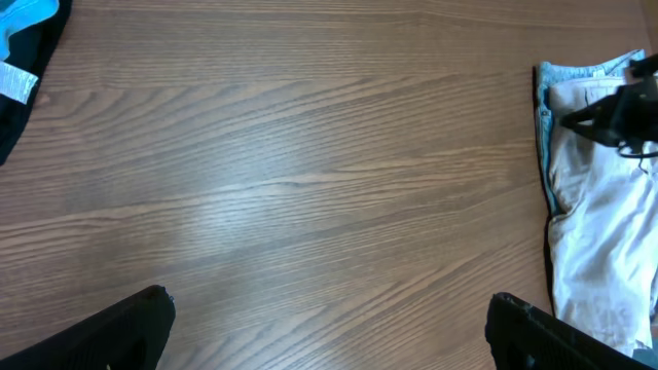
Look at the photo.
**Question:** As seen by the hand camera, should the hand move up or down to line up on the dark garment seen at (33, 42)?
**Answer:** Move up in the image.

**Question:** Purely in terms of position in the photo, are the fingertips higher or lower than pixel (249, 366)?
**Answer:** The fingertips are higher in the photo.

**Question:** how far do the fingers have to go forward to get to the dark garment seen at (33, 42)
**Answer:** Estimated 250 mm.

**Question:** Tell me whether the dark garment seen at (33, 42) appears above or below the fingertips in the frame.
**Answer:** The dark garment seen at (33, 42) appears above the fingertips in the frame.

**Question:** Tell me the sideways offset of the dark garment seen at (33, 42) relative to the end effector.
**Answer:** I'd say 265 mm to the left.

